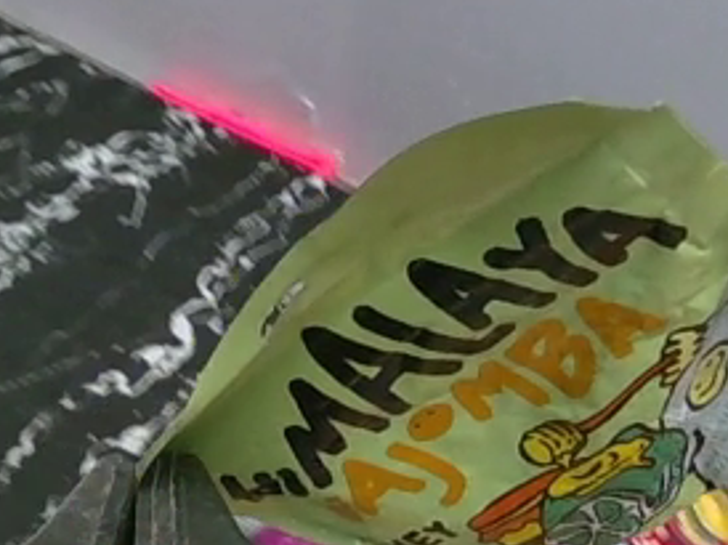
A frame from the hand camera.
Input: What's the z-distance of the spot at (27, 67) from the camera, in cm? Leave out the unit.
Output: 78.3
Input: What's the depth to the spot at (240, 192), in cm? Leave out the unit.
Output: 71.2
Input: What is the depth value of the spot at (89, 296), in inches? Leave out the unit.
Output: 24.6
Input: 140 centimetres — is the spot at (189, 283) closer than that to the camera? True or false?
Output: True
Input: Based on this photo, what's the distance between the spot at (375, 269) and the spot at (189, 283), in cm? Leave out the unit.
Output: 54.2
